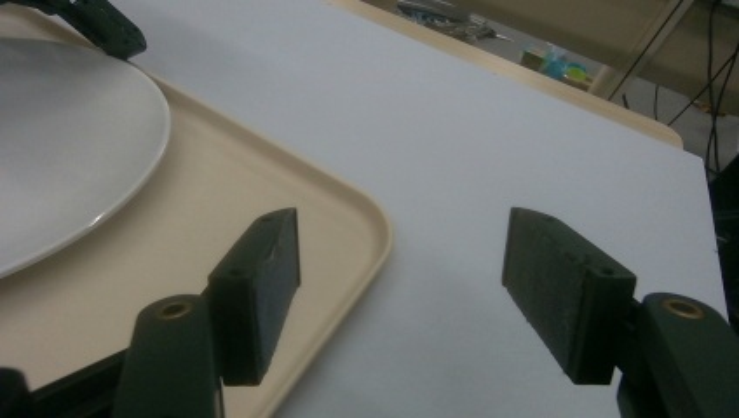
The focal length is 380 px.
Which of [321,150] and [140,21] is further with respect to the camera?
[140,21]

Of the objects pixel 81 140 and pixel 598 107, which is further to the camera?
pixel 598 107

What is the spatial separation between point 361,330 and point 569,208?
17.1 centimetres

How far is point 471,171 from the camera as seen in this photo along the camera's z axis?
0.868 ft

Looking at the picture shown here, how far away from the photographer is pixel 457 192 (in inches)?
9.74

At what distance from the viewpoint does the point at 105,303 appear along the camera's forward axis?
16.0 centimetres

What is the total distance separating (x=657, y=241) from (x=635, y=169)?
0.253ft

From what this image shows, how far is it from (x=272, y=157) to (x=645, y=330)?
0.208m

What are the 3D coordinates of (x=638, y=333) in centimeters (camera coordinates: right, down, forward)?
(4.7, 2.2, 6.6)

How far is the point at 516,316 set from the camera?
0.192 m

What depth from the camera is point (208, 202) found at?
20.6 centimetres

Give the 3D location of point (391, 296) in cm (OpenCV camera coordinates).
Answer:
(1.1, 4.4, 18.8)

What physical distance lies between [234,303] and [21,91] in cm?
27.7

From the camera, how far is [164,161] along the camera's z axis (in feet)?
0.726

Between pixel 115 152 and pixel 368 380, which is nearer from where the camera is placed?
pixel 368 380

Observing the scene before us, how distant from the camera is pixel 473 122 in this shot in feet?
1.002

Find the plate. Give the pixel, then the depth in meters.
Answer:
[60,131], 0.222 meters

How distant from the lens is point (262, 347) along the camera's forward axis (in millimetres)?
69
